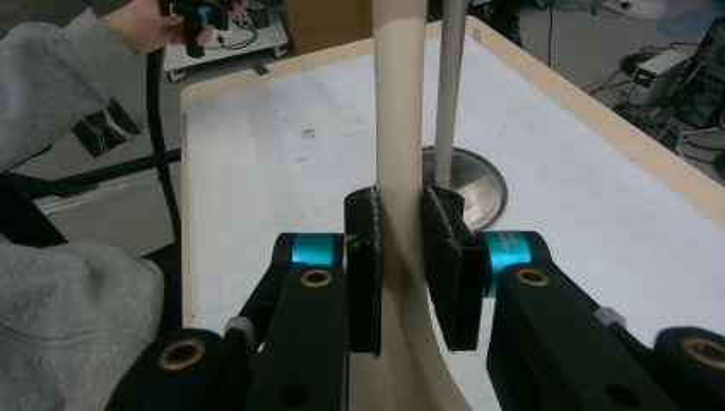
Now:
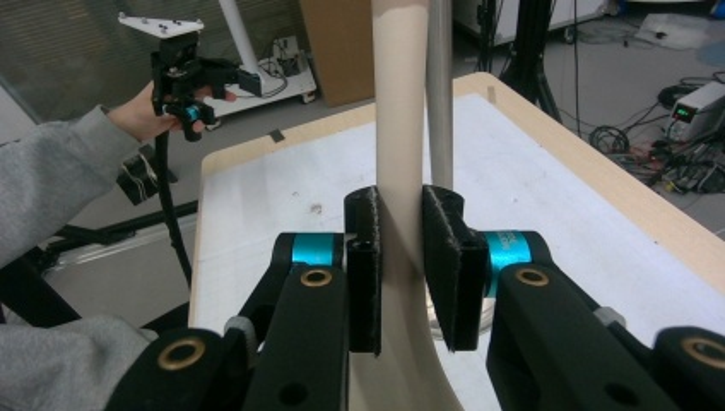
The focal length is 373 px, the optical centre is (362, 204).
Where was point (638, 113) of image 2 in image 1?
[602, 78]
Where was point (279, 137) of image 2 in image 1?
[263, 71]
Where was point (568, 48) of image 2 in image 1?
[542, 13]
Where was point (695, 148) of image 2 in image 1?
[650, 111]
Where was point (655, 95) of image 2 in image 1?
[618, 61]
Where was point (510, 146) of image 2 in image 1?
[497, 79]
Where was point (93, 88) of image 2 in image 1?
hidden
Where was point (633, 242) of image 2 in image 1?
[610, 160]
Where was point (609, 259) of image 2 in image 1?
[589, 174]
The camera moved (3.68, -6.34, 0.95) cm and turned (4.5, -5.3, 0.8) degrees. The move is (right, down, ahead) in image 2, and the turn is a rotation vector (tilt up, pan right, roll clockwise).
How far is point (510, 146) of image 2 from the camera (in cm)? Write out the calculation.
Same point in image 1: (497, 79)
Lens distortion: small
With the camera's turn undone = (497, 79) rotated by (-4.5, 5.3, -0.8) degrees = (532, 105)
Shift in y = 105 − 146 = -41 px
Pixels from centre = 105 − 204 = -99 px
Depth = (focal length × move down − pixels from centre × move ahead) ÷ shift = (373 × (-6.34) − (-99) × 0.95) ÷ (-41) = (-2364.82 − (-94.05)) ÷ (-41) = -2270.77 ÷ (-41) = 55.4 cm
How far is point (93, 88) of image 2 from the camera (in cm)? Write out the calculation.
Same point in image 1: hidden, so can't triangulate
Depth by eye ≈ 227.3 cm
